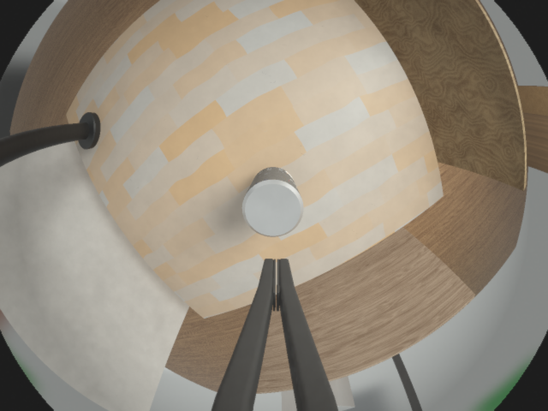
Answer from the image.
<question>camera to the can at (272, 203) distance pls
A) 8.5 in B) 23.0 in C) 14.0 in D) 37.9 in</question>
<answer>A)</answer>
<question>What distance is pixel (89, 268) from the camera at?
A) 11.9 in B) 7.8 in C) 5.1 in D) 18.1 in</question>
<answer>A)</answer>
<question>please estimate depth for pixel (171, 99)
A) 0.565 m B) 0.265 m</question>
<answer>B)</answer>
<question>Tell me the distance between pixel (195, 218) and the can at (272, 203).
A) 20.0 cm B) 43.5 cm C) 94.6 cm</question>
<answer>A)</answer>
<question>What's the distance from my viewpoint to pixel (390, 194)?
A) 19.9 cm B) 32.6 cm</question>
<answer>B)</answer>
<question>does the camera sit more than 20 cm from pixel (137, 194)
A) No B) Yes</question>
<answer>B)</answer>
